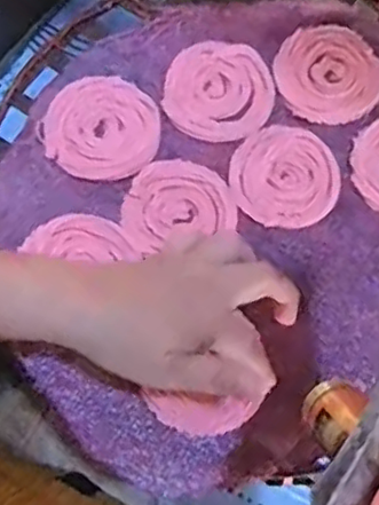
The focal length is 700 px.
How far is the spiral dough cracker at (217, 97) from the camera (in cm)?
51.9
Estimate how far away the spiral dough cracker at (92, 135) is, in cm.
49.9
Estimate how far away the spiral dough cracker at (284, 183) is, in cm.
49.5
